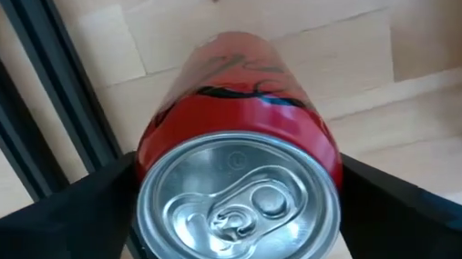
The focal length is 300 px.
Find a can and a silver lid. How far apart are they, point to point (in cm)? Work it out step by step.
Can: at (239, 166), depth ≈ 7.6 cm
Silver lid: at (239, 203), depth ≈ 7.8 cm
Offset in the image plane ≈ 1.0 cm
Depth offset = 7.8 - 7.6 = 0.2 cm
Straight-line distance = √(offset in the image plane² + depth offset²) = √(1.0² + 0.2²) = 1.0 cm
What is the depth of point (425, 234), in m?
0.060
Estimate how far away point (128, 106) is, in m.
0.205
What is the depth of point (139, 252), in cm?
23.7
